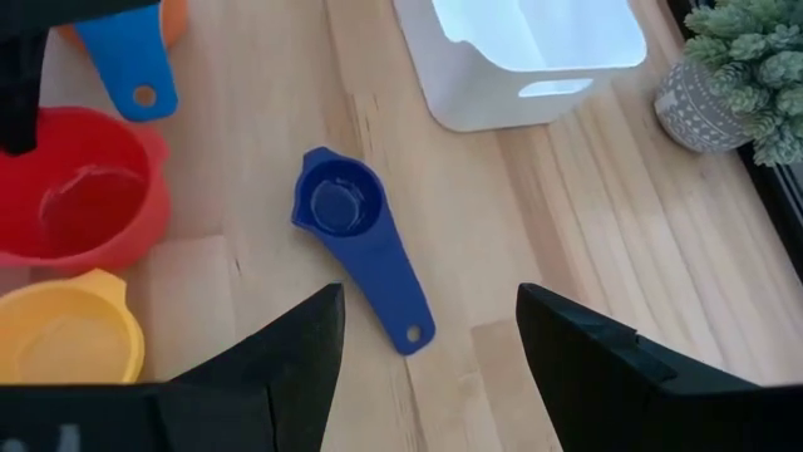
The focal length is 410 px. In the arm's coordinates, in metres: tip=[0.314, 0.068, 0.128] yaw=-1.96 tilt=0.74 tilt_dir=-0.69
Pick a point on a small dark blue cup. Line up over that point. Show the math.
Small dark blue cup: at (345, 206)
Going straight down, the gripper lands at: (352, 339)
Error right in the picture ≈ -0.010 m
Error up in the picture ≈ 0.081 m
Picture right, in the arm's axes = (cos(yaw), sin(yaw)) = (cos(-1.96), sin(-1.96)) = (-0.379, -0.925)
Picture up, in the arm's axes = (-sin(yaw), cos(yaw)) = (0.925, -0.379)
Move = error right * picture right + error up * picture up = -0.010 * (-0.379, -0.925) + 0.081 * (0.925, -0.379) = (0.079, -0.021) m
Goal = tip + move = (0.314, 0.068) + (0.079, -0.021) = (0.393, 0.047) m
Distance to move = sqrt(0.079^2 + (-0.021)^2) = 0.082 m
Lined up before the move (within 0.02 m)? 0.082 >= 0.02, so no
